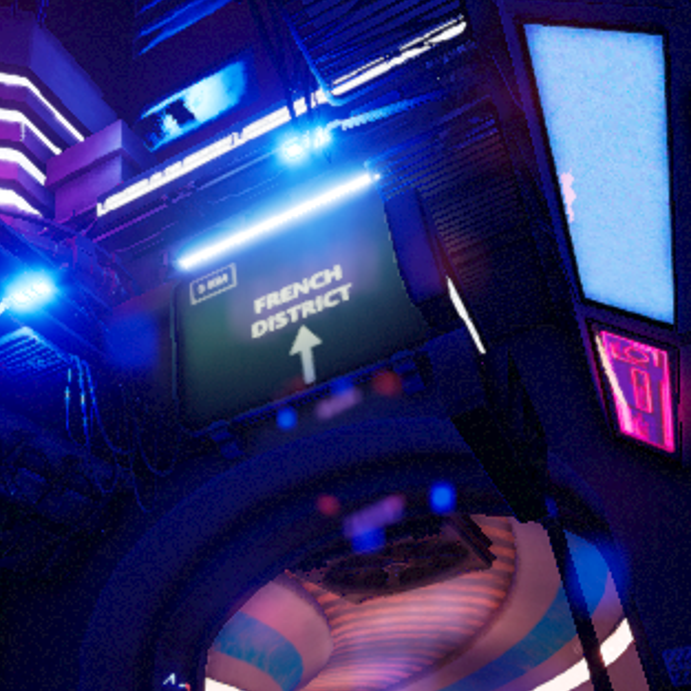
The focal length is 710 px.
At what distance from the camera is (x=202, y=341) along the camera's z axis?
19.9 m

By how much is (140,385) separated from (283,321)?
17.1ft

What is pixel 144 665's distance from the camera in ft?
62.2

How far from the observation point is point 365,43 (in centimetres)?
1053

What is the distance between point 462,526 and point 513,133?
13.5 metres

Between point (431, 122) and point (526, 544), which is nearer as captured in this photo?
point (526, 544)

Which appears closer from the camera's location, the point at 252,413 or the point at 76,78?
the point at 252,413

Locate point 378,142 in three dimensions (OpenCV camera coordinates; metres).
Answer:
(1.18, -6.92, 26.40)

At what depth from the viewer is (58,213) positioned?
31018 mm

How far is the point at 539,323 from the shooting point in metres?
16.1

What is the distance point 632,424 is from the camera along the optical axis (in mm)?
13209

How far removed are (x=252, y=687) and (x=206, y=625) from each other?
5580mm

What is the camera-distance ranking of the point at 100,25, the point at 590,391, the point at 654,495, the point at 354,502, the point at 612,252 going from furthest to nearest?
the point at 100,25, the point at 354,502, the point at 590,391, the point at 654,495, the point at 612,252

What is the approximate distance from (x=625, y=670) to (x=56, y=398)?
22162 millimetres

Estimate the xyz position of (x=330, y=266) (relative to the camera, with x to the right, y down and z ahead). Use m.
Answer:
(-0.40, -1.94, 19.27)

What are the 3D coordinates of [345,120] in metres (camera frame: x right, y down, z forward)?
(0.01, -3.36, 11.59)

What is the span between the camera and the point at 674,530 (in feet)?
42.4

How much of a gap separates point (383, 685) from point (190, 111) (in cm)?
3823

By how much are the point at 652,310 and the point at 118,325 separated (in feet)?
55.3

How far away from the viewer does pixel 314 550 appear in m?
21.3

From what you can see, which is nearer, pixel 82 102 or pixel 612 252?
pixel 612 252

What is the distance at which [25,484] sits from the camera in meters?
16.5

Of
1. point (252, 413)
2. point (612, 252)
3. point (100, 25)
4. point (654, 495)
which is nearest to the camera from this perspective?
point (612, 252)
